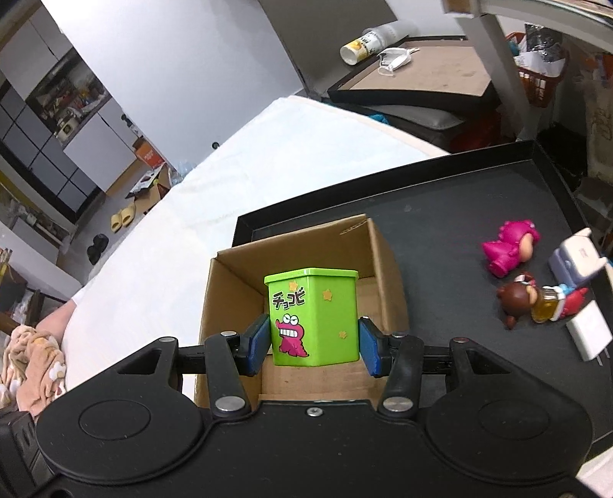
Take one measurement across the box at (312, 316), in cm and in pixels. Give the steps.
Physical size: about 4.0 cm
Edge pixels: (270, 317), (357, 316)
Size in the image = sqrt((357 - 270)^2 + (317 - 316)^2) = 87 px
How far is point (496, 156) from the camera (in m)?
0.288
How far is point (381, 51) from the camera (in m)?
0.656
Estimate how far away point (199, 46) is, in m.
1.117
